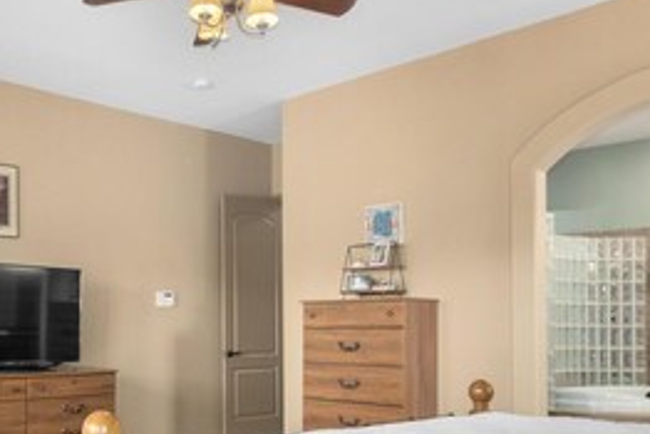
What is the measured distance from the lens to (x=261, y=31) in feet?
10.9

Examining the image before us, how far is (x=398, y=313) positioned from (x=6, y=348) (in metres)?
2.51

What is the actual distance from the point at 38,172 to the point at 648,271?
5.29m

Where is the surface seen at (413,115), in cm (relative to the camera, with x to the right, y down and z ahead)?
(52, -64, 549)

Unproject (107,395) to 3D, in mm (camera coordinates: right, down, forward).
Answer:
(-1506, 1245, 5465)

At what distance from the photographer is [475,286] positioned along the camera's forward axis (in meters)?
5.10

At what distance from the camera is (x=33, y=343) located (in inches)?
205

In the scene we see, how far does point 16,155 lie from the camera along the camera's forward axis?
5.55m

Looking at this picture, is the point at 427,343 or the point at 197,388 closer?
the point at 427,343

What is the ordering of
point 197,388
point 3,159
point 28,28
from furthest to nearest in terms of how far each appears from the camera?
point 197,388 > point 3,159 > point 28,28

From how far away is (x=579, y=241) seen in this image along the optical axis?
6.88 m

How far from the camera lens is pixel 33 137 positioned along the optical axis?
568cm

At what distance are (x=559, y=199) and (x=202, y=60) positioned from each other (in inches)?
170

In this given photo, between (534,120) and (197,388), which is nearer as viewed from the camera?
(534,120)

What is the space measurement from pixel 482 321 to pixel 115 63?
2.81 metres

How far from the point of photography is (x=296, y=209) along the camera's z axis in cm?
604

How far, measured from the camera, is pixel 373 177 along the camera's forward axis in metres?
5.63

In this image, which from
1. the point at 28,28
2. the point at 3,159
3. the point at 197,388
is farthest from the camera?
the point at 197,388

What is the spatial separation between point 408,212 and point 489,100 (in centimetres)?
83

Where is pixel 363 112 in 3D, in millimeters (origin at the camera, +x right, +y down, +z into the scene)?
(225, -699, 5746)

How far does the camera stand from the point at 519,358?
4.86m

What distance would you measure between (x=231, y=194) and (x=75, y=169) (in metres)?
1.66

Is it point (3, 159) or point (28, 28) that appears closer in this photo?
point (28, 28)
